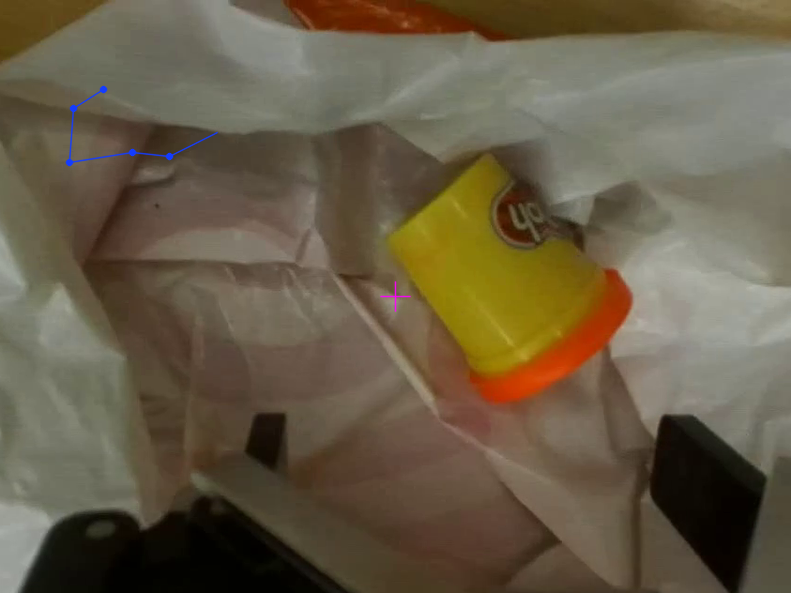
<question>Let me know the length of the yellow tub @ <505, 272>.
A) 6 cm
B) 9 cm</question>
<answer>A)</answer>
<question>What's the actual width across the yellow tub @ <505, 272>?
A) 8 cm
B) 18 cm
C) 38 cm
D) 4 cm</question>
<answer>D)</answer>
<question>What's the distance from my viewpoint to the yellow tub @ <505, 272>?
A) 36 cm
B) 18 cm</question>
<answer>B)</answer>
